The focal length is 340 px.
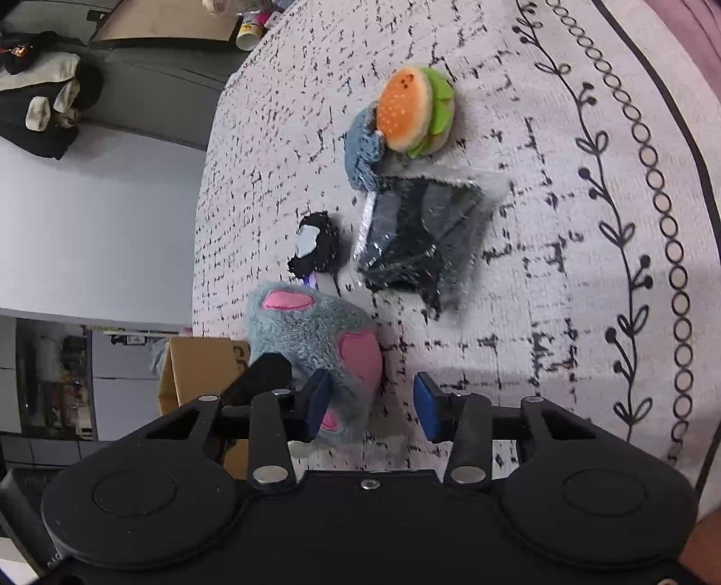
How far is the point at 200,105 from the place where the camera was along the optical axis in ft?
3.872

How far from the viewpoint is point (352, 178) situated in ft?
0.702

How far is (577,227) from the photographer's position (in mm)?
131

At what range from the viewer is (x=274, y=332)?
0.172m

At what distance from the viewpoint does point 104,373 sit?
1860mm

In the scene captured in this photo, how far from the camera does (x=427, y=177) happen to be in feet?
0.568

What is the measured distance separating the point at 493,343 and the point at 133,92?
5.296 ft

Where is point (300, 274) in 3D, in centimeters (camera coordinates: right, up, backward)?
(-5.4, 1.8, -25.9)

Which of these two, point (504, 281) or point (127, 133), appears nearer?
point (504, 281)

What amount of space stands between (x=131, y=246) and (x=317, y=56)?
1.337 meters

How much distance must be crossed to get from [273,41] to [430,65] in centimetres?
42.7

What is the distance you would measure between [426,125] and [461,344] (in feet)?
0.374

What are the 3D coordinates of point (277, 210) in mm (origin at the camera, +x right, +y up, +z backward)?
(-95, 89, -331)

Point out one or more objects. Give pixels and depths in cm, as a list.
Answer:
- plush toy (316, 333): 17.1 cm
- burger plush (410, 108): 15.4 cm

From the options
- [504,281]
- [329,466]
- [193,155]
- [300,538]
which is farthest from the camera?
[193,155]

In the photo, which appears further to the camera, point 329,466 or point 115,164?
point 115,164

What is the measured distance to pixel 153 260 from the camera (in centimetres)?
127.8

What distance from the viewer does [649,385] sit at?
0.106 meters
